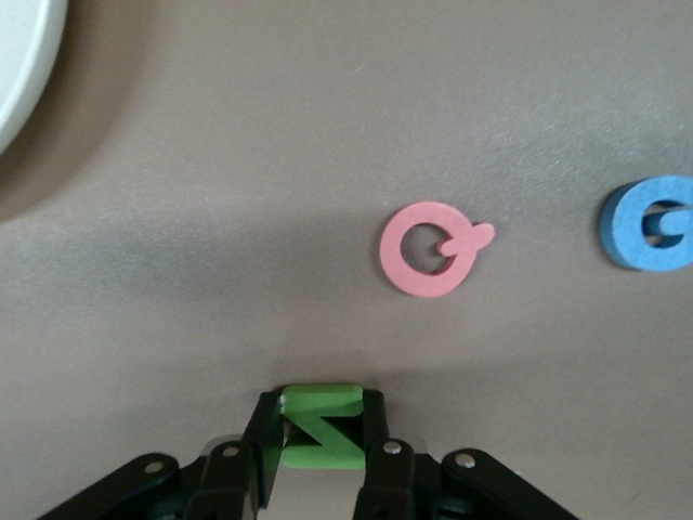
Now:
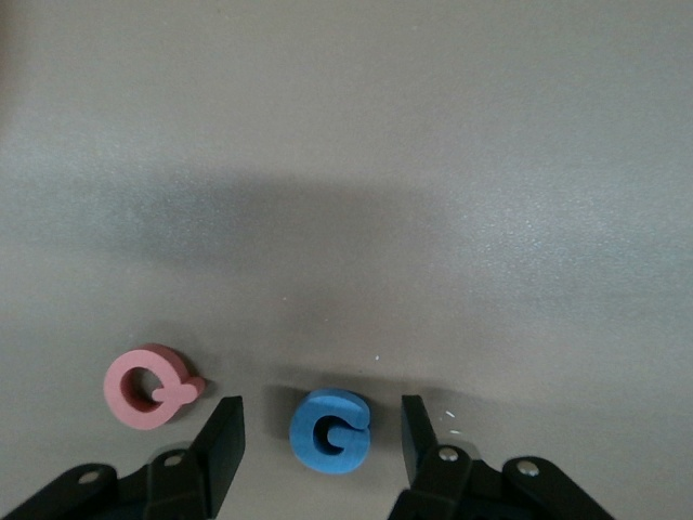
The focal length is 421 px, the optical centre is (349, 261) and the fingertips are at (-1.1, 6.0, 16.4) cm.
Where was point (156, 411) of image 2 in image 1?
[449, 269]
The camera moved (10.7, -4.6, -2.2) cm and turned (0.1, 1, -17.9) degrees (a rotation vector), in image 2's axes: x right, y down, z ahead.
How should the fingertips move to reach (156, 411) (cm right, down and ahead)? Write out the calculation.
Same point in image 1: (449, 269)
Lens distortion: small
With the camera's turn undone = (449, 269) rotated by (-0.1, -1, 17.9) degrees = (434, 299)
Disparity in x = 434 - 156 = 278 px
Pixels from centre = 434 - 349 = 85 px
Depth = (focal length * move right - pixels from centre * move ahead) / disparity = (421 * 10.7 - 85 * (-2.2)) / 278 = (4504.7 - (-187)) / 278 = 4691.7 / 278 = 16.9 cm
Right of the camera = (x - centre x) * depth / focal length = (156 - 349) * 16.9 / 421 = -7.7 cm
Down from the camera = (y - centre y) * depth / focal length = (411 - 261) * 16.9 / 421 = 6.0 cm
Offset = (right, down, depth) - fingertips = (-7.7, 6.0, 16.9) - (-1.1, 6.0, 16.4) = (-6.6, 0.0, 0.5) cm
Between the fingers? no
